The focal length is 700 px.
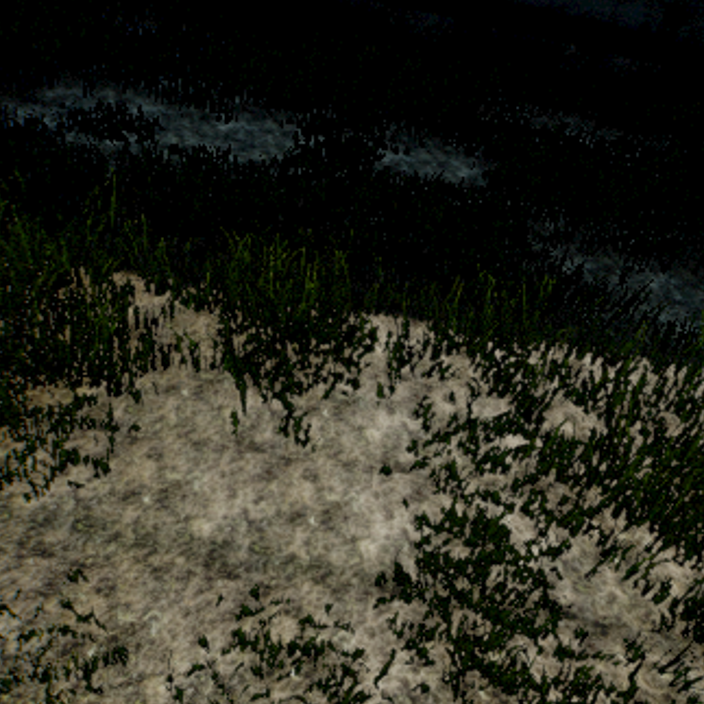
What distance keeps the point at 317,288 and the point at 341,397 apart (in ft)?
2.92

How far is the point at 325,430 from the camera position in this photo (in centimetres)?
493

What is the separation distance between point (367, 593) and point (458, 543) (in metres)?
0.72

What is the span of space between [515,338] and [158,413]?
10.4ft

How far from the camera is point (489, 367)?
552 centimetres

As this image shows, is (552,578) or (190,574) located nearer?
(190,574)

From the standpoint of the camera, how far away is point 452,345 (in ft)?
18.9

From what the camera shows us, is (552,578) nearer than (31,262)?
Yes

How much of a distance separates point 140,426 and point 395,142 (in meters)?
6.04

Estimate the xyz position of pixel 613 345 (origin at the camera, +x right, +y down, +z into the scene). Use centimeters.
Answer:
(235, -4, 613)

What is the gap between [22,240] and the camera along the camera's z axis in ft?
17.7

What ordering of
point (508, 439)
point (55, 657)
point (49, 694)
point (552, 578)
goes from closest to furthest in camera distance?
point (49, 694)
point (55, 657)
point (552, 578)
point (508, 439)

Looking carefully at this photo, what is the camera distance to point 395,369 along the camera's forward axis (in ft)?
17.0

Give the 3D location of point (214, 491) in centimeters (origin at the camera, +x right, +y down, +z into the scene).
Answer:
(-84, 89, 434)

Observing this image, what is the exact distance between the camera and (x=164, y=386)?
5.04 meters

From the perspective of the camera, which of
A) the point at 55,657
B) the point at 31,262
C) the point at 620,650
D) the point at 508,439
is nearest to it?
the point at 55,657

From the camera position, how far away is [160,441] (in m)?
4.61

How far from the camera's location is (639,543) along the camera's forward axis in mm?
4505

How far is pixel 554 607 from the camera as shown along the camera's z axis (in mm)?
3869

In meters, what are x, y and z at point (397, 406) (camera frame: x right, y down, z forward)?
(0.36, 0.43, 5.25)

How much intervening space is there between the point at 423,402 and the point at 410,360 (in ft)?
1.17

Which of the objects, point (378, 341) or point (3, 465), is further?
point (378, 341)

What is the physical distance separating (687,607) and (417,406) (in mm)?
2297
